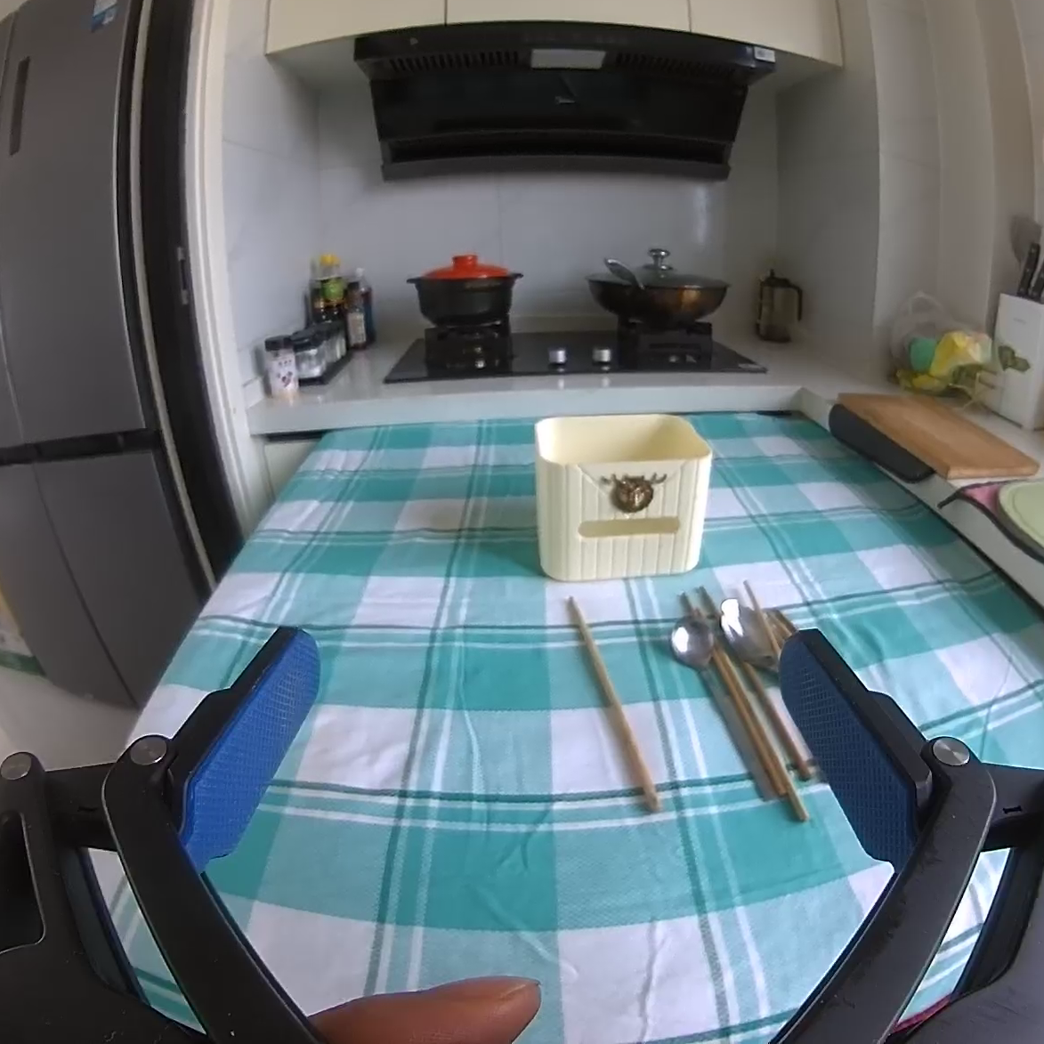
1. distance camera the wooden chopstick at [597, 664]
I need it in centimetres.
Roughly 42.2 centimetres from the viewpoint.
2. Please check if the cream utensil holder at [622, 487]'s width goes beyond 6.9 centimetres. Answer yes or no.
yes
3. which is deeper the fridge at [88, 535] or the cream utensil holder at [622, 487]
That's the fridge.
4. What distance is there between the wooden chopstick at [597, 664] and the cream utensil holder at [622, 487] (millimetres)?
157 millimetres or so.
